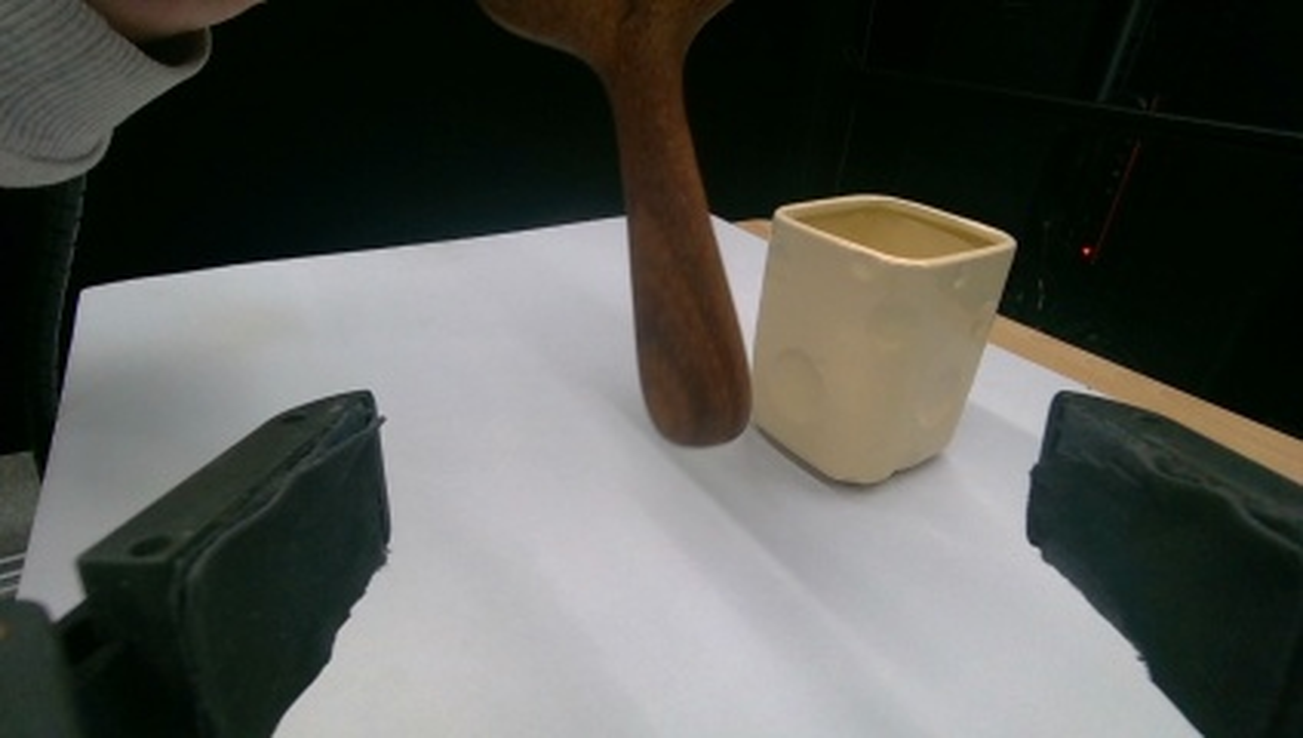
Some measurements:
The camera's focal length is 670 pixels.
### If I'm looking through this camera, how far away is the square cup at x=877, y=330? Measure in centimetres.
25.7 cm or so.

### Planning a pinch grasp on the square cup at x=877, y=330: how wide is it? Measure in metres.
Close to 0.097 m.

